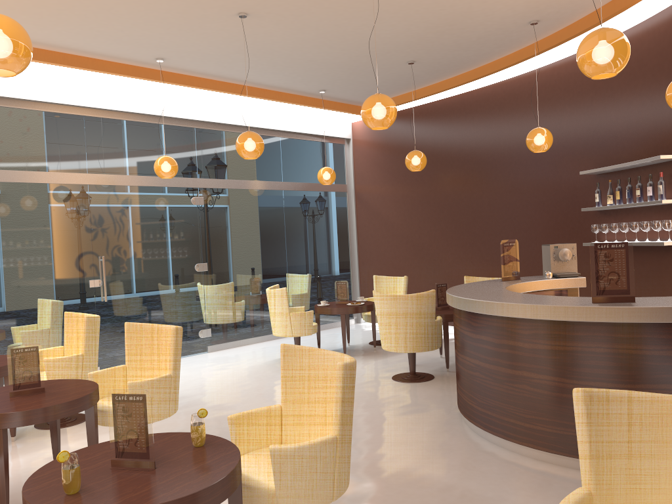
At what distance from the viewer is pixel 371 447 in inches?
176

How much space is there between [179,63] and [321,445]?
621 cm

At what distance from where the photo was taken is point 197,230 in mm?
8733

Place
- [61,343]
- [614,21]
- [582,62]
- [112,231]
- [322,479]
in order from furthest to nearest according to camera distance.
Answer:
[112,231]
[61,343]
[614,21]
[582,62]
[322,479]

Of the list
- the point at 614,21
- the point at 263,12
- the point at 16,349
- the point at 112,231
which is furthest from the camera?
the point at 112,231

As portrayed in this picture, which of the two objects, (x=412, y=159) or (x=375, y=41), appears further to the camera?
(x=412, y=159)

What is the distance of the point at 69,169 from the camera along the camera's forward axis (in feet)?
24.5

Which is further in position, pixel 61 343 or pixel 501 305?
pixel 61 343

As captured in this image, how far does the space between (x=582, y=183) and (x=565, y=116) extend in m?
0.93

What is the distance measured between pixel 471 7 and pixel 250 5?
7.66 ft

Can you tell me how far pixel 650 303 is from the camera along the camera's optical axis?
12.0 ft

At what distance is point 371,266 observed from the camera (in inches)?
425

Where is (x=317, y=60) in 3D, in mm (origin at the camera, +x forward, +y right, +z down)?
(7713, -248, -2544)

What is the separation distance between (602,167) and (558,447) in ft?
14.1

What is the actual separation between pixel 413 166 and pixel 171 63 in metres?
3.46

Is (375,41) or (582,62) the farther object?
(375,41)

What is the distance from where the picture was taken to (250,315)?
9374mm

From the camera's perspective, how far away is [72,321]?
5919 mm

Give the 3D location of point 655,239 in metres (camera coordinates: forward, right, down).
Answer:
(6.30, 3.47, -0.13)

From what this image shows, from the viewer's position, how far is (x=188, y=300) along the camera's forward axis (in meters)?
8.61

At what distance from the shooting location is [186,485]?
2.25 m

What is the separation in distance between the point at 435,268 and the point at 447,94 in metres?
2.85

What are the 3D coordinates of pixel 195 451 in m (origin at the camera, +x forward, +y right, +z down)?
(2.63, -0.63, 0.90)
